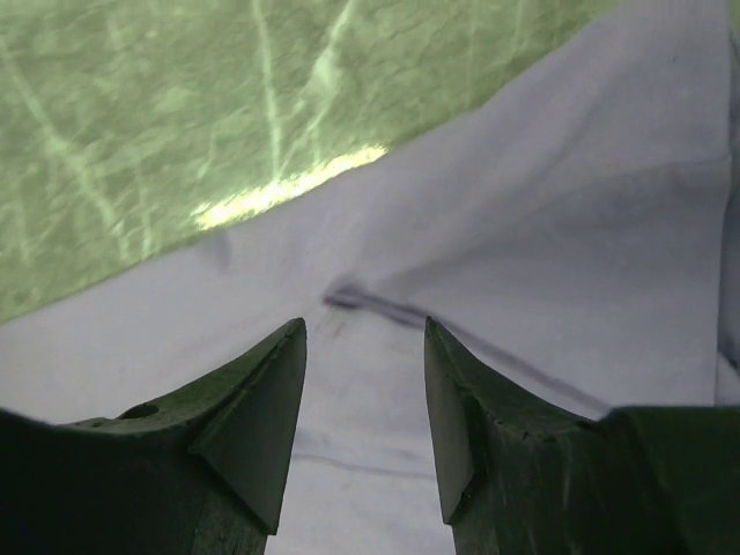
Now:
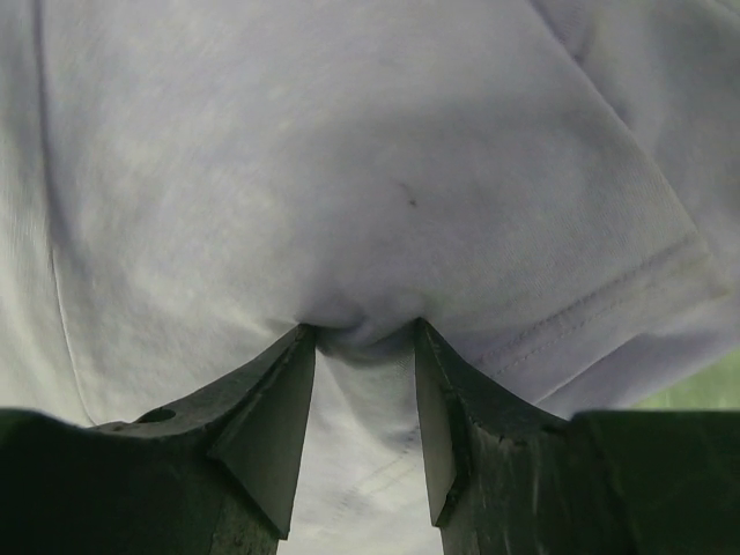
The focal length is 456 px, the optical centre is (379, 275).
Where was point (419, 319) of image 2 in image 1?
moved
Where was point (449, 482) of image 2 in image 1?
on the gripper
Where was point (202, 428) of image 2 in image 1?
on the gripper
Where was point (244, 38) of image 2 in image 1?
out of view
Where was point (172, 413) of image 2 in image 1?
on the gripper
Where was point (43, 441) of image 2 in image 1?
on the gripper
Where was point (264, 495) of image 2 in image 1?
on the gripper
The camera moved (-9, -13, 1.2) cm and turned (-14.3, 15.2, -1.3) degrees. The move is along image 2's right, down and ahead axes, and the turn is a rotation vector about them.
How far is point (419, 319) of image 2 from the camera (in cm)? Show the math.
In image 1: it moved, so can't triangulate
Depth ≈ 14.1 cm
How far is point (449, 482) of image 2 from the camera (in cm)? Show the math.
In image 1: it moves with the camera, so can't triangulate
Depth ≈ 7.3 cm
